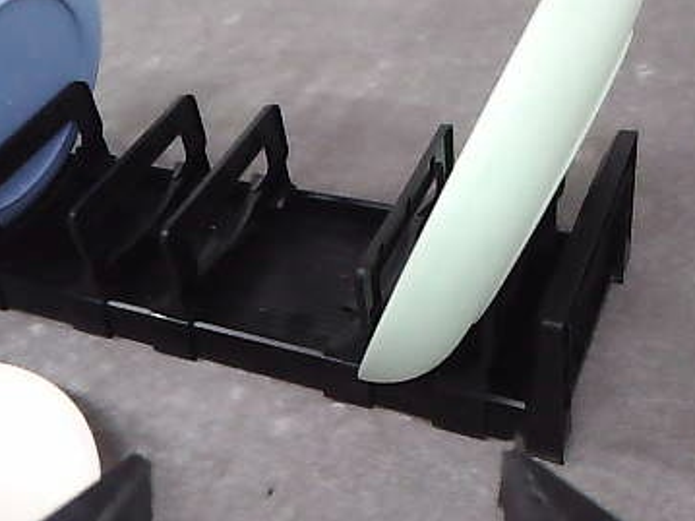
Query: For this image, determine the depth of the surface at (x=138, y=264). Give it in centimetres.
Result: Roughly 45.2 cm.
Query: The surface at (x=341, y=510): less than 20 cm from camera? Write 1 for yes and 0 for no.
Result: 0
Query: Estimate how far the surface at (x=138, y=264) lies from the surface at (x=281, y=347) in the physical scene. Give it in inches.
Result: Roughly 4.2 in.
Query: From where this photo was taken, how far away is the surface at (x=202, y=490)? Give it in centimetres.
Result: Roughly 36.6 cm.
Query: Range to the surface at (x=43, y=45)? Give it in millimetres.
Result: Roughly 454 mm.
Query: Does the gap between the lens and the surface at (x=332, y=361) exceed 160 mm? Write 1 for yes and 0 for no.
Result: 1
